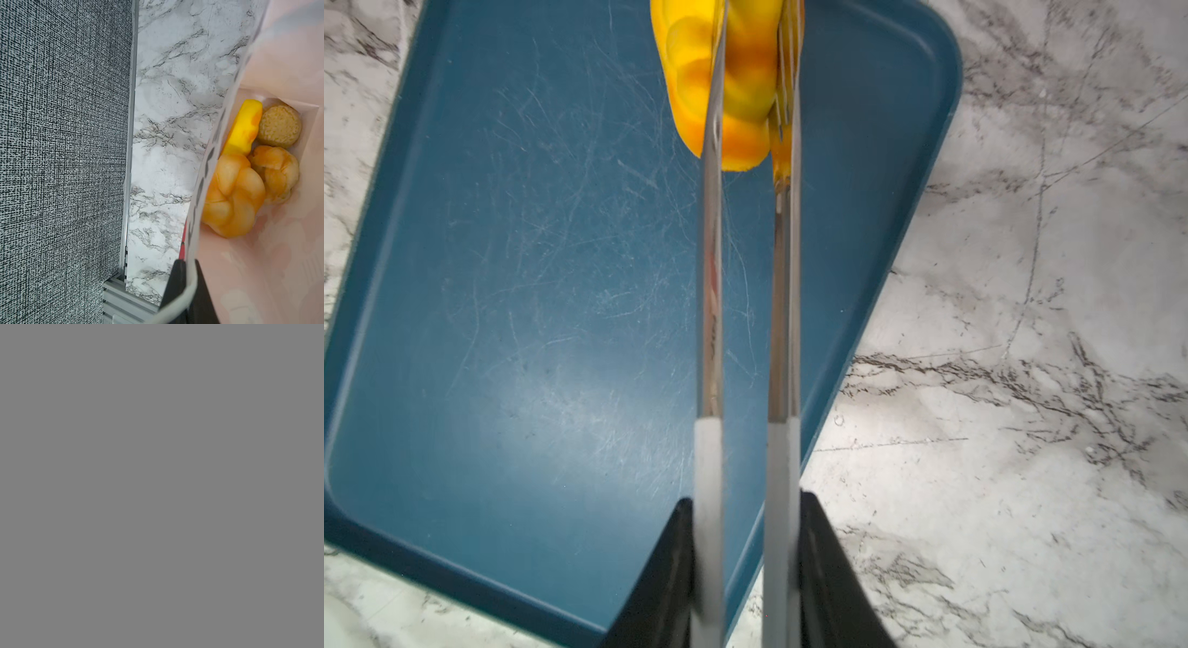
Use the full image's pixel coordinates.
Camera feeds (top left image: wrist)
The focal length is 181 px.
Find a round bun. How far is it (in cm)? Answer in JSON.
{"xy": [280, 126], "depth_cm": 21.4}
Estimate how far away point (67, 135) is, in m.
0.348
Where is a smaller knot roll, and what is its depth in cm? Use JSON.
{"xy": [275, 173], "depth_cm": 19.8}
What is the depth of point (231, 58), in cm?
31.9
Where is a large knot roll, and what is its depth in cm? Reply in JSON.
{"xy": [231, 196], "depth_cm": 18.7}
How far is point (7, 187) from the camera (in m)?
0.274
